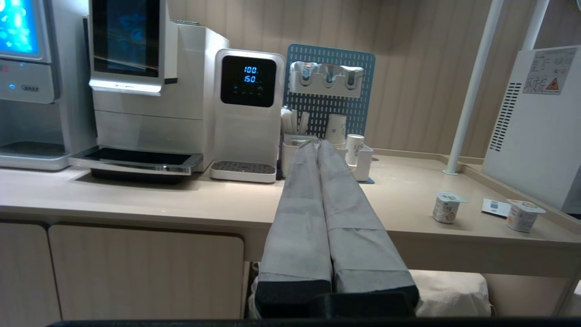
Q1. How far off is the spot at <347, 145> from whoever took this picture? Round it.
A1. 0.92 m, roughly.

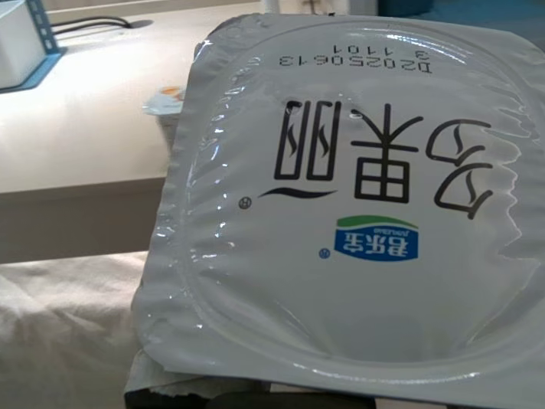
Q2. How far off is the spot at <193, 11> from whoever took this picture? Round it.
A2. 1.05 m, roughly.

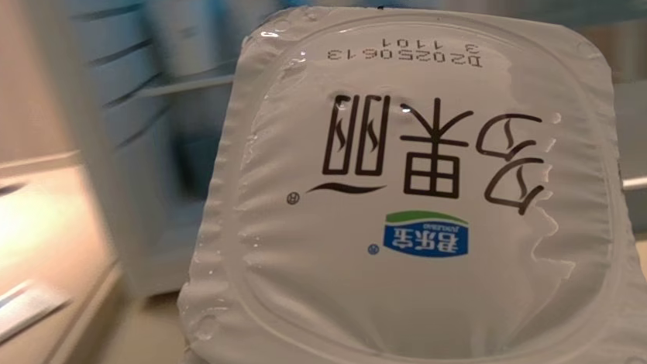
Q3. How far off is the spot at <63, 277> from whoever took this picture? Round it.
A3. 0.63 m, roughly.

